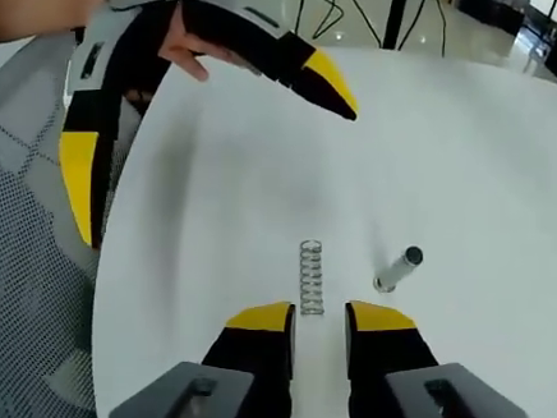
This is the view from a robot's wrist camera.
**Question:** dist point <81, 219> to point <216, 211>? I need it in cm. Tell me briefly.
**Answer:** It comes to 13.3 centimeters.

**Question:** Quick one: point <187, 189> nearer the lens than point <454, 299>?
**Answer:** No

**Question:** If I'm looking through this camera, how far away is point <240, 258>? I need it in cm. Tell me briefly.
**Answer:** About 19.6 centimeters.

